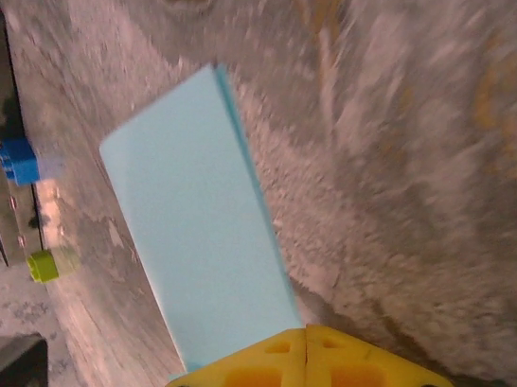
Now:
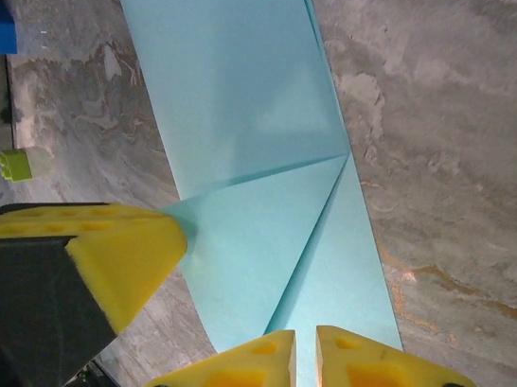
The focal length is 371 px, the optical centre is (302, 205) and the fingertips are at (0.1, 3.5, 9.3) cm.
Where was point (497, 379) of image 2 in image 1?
out of view
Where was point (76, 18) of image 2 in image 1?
[84, 185]
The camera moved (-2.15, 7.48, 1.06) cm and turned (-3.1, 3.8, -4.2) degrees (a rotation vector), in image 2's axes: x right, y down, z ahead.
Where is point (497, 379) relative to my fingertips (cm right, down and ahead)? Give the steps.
In image 1: out of view, so can't triangulate
Depth ≈ 9.1 cm
Right of the camera = (x - centre x) × depth / focal length = (497 - 302) × 9.1 / 371 = 4.8 cm
Down from the camera = (y - centre y) × depth / focal length = (379 - 205) × 9.1 / 371 = 4.3 cm
Offset = (right, down, depth) - fingertips = (4.8, 4.3, 9.1) - (0.1, 3.5, 9.3) = (4.7, 0.8, -0.2) cm
If I closed now, would that point be between the fingertips? maybe
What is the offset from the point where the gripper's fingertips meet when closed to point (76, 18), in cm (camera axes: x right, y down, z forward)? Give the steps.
In image 1: (84, 185)
Lens distortion: small
Corrected for the turn = (84, 185) rotated by (3.1, -3.8, 4.2) degrees = (51, 146)
Parallax in y = 146 - 18 = 128 px
Pixels from centre = 146 - 205 = -59 px
Depth = (focal length × move down - pixels from centre × move ahead) / parallax = (371 × 7.48 - (-59) × 1.06) / 128 = (2775.08 - (-62.54)) / 128 = 2837.62 / 128 = 22.2 cm
Right of the camera ≈ -13.7 cm
Down from the camera ≈ -11.4 cm
Offset = (right, down, depth) - fingertips = (-13.7, -11.4, 22.2) - (0.1, 3.5, 9.3) = (-13.8, -14.9, 12.9) cm
If I closed now, would that point be between the fingertips? no
